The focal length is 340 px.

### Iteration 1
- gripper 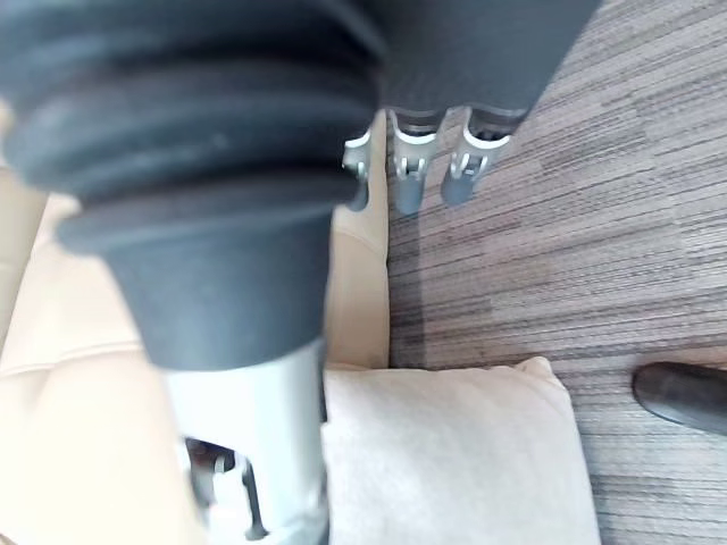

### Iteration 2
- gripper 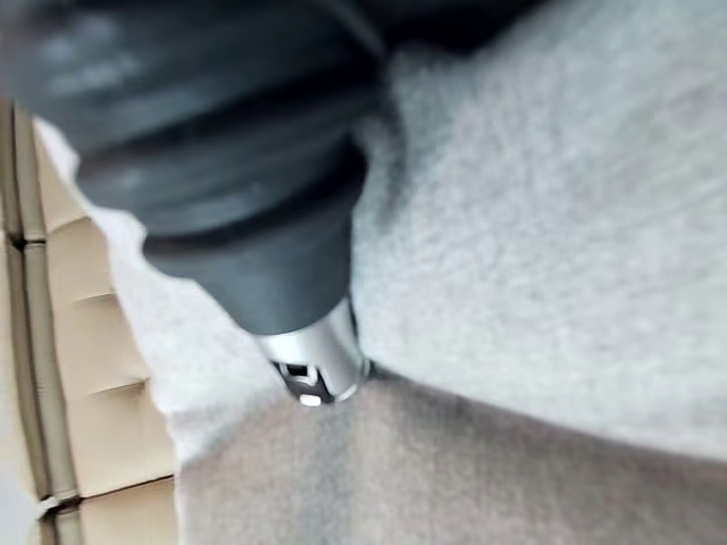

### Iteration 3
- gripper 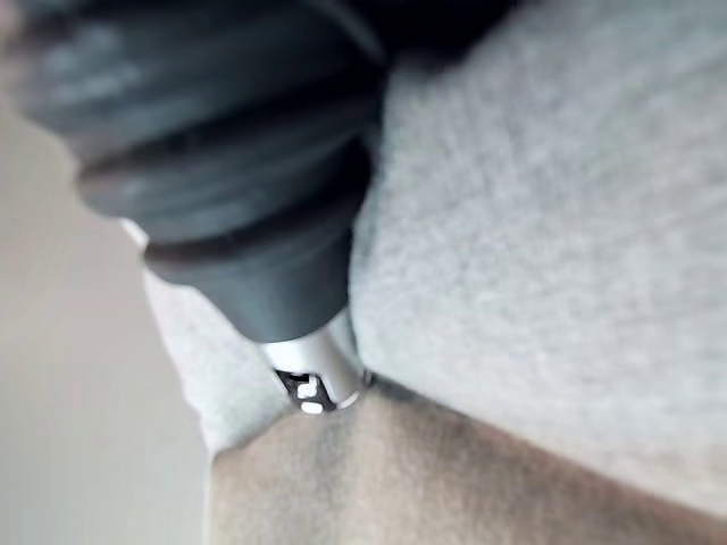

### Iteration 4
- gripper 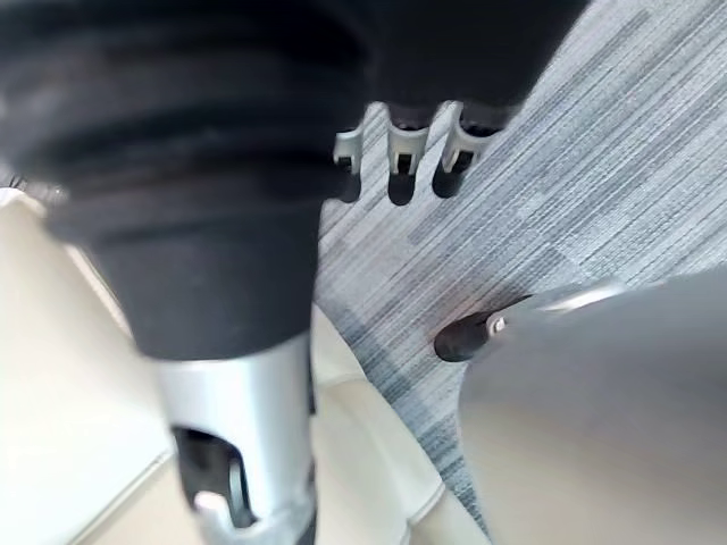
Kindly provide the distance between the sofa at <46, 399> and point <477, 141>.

0.373 m.

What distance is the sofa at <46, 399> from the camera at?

0.282 m.

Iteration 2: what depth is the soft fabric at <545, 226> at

0.067 m.

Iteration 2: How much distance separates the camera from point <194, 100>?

0.056 m.

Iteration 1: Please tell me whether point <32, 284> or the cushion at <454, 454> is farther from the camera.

Point <32, 284>.

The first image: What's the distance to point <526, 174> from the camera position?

0.552 m.

